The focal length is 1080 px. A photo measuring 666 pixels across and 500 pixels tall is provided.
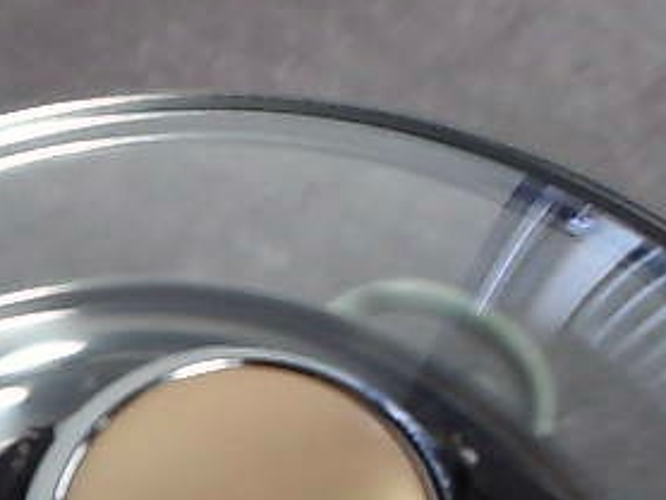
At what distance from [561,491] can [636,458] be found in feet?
0.042

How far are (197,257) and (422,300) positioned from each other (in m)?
0.040

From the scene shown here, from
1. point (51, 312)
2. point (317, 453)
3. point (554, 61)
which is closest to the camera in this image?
point (317, 453)

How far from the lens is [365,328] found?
0.190 meters

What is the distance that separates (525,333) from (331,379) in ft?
0.270

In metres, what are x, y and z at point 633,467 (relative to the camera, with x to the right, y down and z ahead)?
(0.047, 0.034, 0.177)

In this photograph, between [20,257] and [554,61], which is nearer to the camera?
[20,257]

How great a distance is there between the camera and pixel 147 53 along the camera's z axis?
0.566 meters

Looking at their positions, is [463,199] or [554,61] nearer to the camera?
[463,199]

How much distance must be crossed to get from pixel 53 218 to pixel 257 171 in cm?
3.8

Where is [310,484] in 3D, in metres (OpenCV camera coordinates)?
(-0.002, 0.022, 0.104)

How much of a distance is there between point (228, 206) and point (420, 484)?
96 millimetres

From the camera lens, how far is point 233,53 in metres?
0.574

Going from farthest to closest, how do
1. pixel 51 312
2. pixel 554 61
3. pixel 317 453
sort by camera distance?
pixel 554 61 > pixel 51 312 > pixel 317 453

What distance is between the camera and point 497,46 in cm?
60.4

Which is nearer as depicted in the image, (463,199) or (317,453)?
(317,453)

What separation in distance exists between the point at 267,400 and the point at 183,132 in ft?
0.316

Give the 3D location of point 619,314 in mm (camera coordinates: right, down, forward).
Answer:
(48, 11, 187)

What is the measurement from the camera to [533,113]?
1.869 feet

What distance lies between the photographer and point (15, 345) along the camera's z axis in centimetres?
17.5

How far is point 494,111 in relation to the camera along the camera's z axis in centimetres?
56.8

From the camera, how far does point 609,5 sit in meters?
0.643

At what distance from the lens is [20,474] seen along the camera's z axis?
11.5 centimetres
